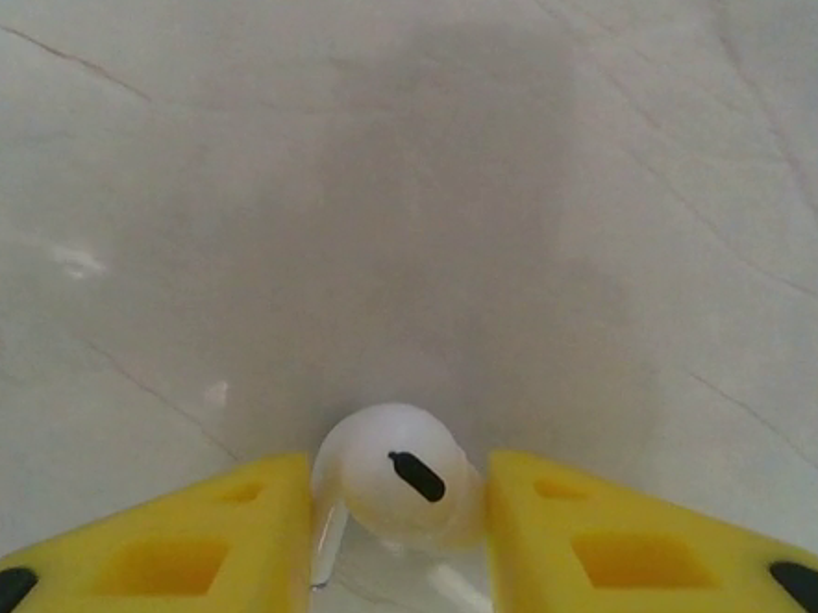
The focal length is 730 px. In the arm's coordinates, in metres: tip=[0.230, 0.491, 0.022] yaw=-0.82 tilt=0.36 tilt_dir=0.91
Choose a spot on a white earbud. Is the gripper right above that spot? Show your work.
White earbud: at (391, 469)
Going straight down, the gripper lands at: (397, 490)
Offset right in the image ≈ 0.001 m
Offset up in the image ≈ 0.005 m
Image right, in the arm's axes = (cos(yaw), sin(yaw)) = (cos(-0.82), sin(-0.82)) = (0.682, -0.731)
Image up, in the arm's axes = (-sin(yaw), cos(yaw)) = (0.731, 0.682)
Move = offset right × image right + offset up × image up = 0.001 × (0.682, -0.731) + 0.005 × (0.731, 0.682) = (0.004, 0.003) m
Target = tip + move = (0.230, 0.491) + (0.004, 0.003) = (0.234, 0.494) m
Length of the move = √(0.004² + 0.003²) = 0.005 m
Lined up (within 0.02 m)? 0.005 < 0.02, so yes
